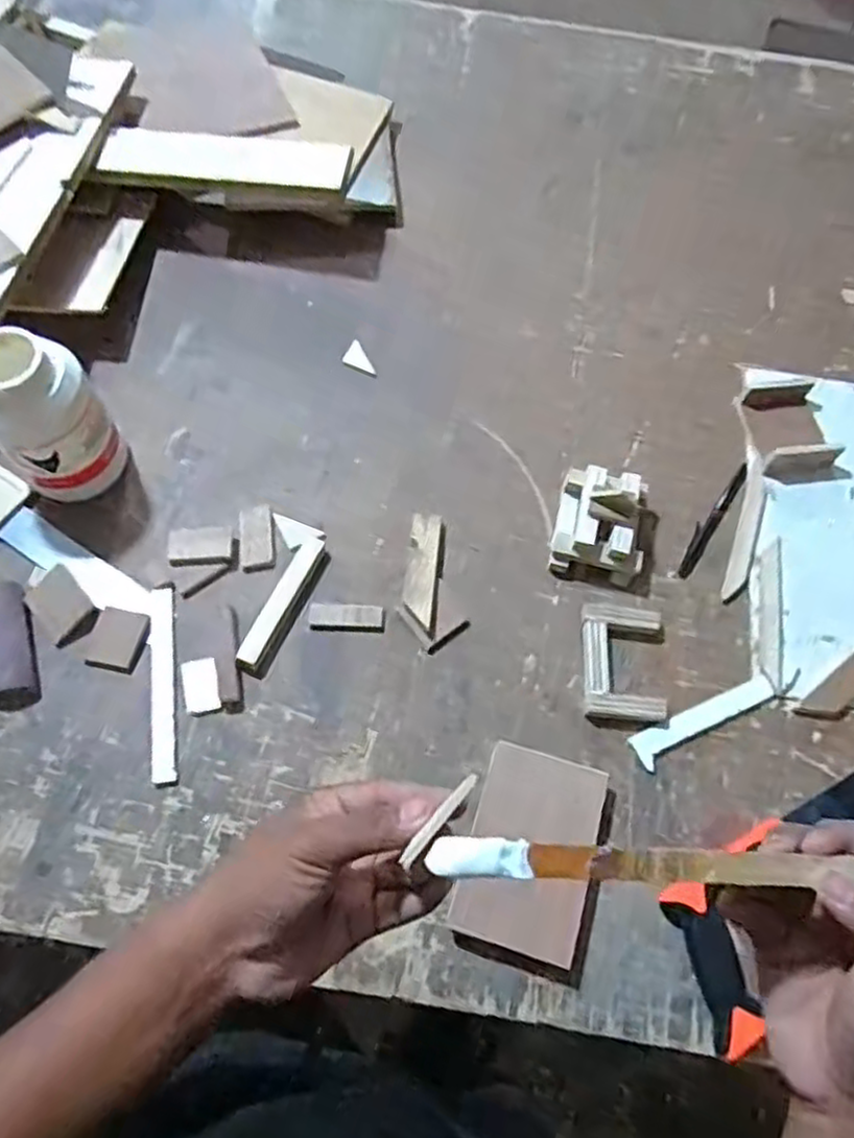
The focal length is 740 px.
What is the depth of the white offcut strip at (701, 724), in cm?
65.7
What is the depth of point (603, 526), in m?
0.670
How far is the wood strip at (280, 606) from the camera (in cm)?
67.8
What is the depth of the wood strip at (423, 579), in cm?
69.6
